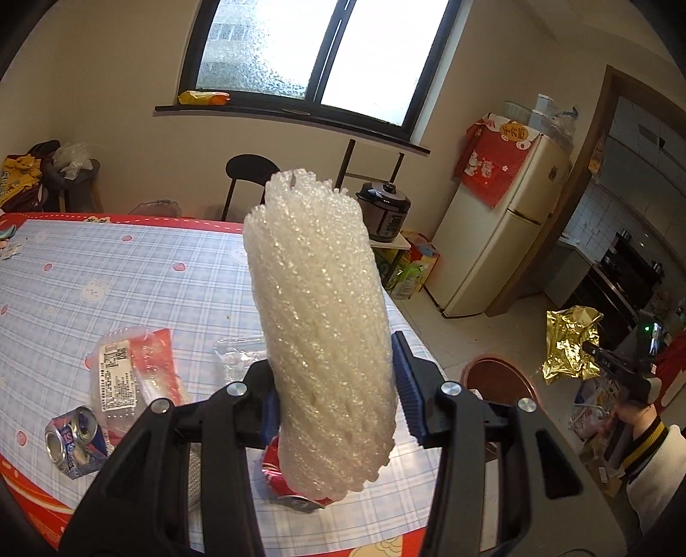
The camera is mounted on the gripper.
<question>Does the bin @ (497,377) lie farther from the camera than the checked tablecloth @ (128,274)?</question>
<answer>Yes</answer>
<question>Is the point at (227,238) located more distant from the camera compared to the labelled plastic pack @ (128,369)?</question>
<answer>Yes</answer>
<question>Is it more than 3900 millimetres from the camera to the point at (455,312)?</question>
<answer>No</answer>
<question>What distance is there between the checked tablecloth @ (128,274) and the labelled plastic pack @ (128,369)?</question>
<answer>Around 257 millimetres</answer>
<question>Which is closer: the point at (460,88), the point at (232,257)?</question>
<answer>The point at (232,257)</answer>
